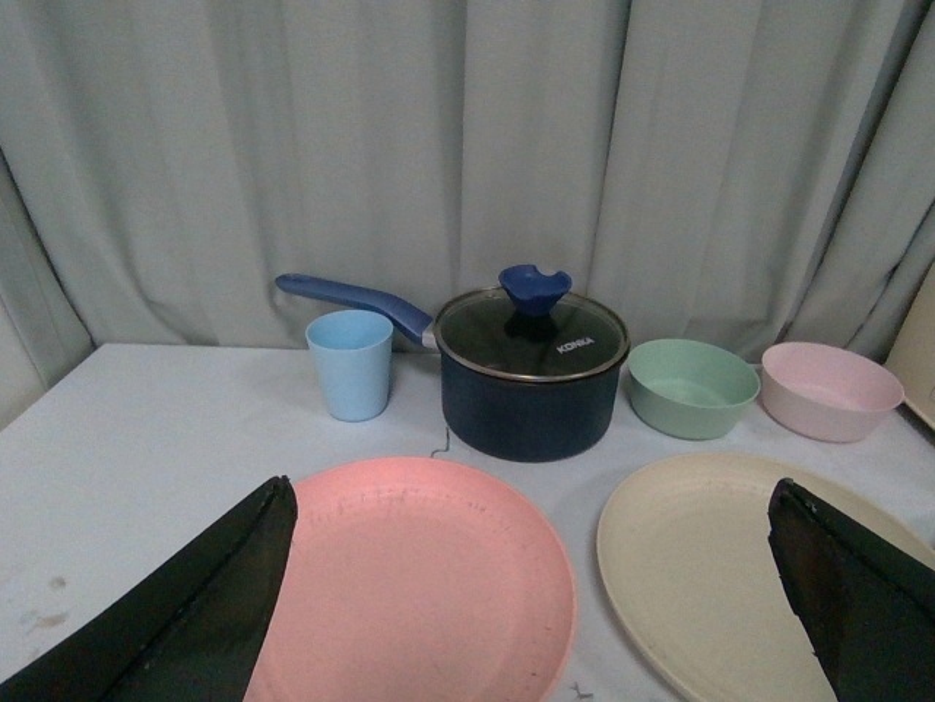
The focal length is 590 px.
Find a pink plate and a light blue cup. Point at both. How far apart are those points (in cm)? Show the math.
Pink plate: at (430, 581), depth ≈ 39.1 cm
Light blue cup: at (336, 335), depth ≈ 55.1 cm
Difference across the image ≈ 19.8 cm
Depth difference = 55.1 - 39.1 = 16.0 cm
Total distance = √(difference across the image² + depth difference²) = √(19.8² + 16.0²) = 25.5 cm
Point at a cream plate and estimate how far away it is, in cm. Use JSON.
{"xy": [690, 574], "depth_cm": 39.6}
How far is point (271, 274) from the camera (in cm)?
58.9
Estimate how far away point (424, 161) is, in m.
0.513
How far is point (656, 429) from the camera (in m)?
0.543
